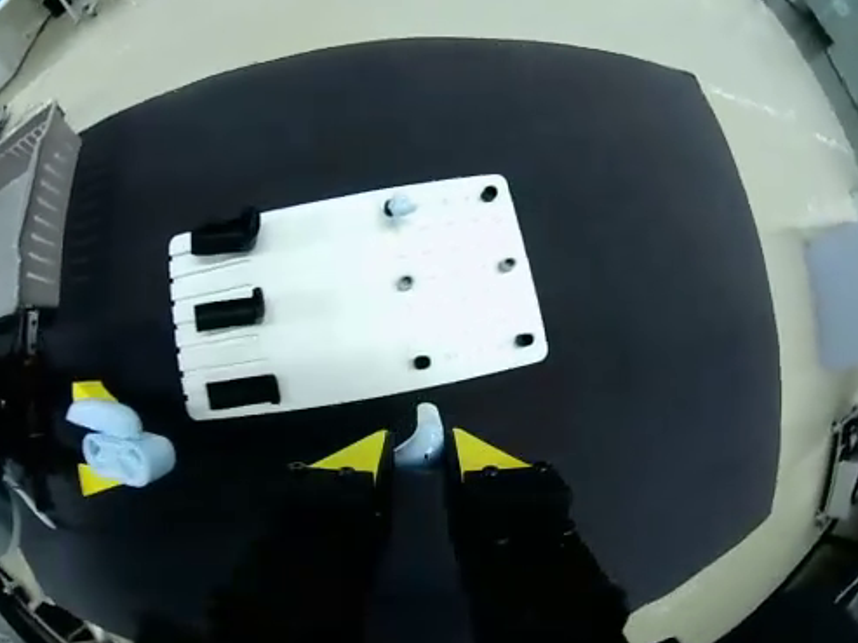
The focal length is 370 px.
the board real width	157 millimetres
